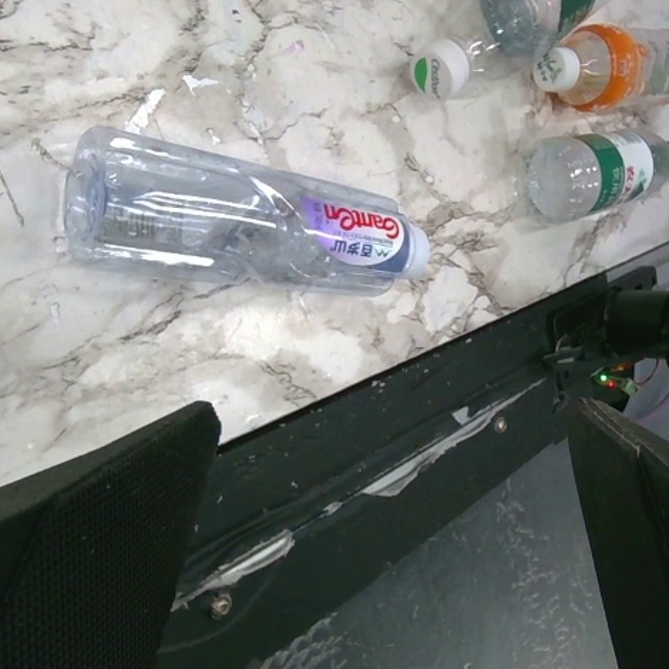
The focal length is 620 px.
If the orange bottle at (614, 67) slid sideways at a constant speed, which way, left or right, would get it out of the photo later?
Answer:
left
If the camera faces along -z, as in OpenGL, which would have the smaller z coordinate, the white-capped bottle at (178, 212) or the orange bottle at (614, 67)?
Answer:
the orange bottle
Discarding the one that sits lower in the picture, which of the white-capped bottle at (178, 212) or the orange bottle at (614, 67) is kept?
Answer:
the orange bottle
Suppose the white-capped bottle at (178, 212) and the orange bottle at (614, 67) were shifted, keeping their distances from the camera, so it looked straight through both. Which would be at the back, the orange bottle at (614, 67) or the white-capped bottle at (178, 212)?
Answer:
the orange bottle
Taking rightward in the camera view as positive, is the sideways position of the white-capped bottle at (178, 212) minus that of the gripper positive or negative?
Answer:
negative
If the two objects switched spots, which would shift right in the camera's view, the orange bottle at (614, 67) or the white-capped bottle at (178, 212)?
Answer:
the white-capped bottle
